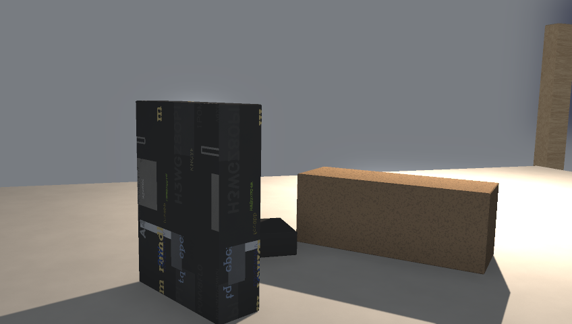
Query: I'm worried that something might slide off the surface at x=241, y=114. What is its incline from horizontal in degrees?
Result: 90 deg.
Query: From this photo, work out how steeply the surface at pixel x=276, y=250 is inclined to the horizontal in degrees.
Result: 90 deg.
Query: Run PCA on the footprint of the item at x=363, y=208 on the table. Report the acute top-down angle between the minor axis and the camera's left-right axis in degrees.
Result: 61 deg.
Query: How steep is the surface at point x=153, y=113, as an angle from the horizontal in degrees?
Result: 90 deg.
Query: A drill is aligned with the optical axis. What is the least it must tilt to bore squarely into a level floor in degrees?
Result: 82 deg.
